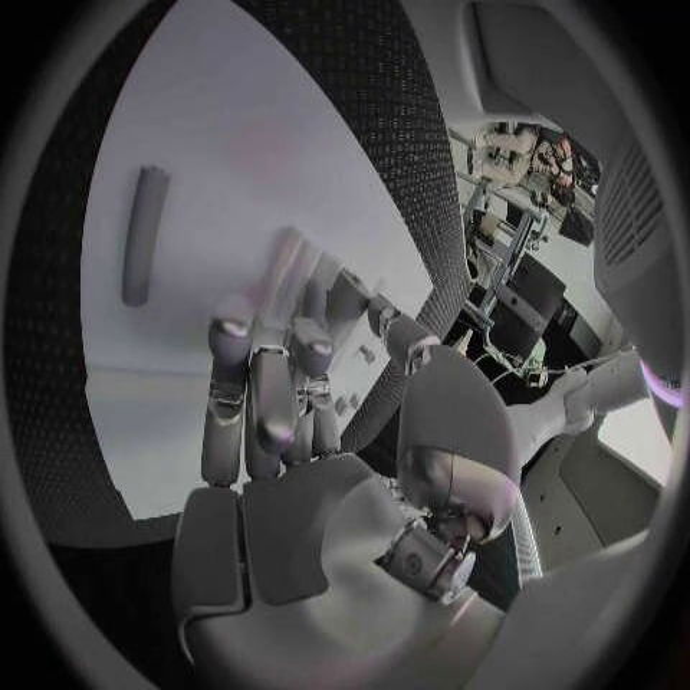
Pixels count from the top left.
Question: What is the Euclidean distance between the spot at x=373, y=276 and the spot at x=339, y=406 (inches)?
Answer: My estimate is 5.9 in.

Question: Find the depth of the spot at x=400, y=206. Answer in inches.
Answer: Its depth is about 6.3 in.

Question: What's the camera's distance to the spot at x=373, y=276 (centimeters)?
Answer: Approximately 18.8 cm.

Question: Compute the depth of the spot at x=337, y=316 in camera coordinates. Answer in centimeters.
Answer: I'd estimate 14.1 cm.

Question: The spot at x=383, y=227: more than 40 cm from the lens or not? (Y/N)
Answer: N

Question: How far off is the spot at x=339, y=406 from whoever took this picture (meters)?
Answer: Maybe 0.265 m.

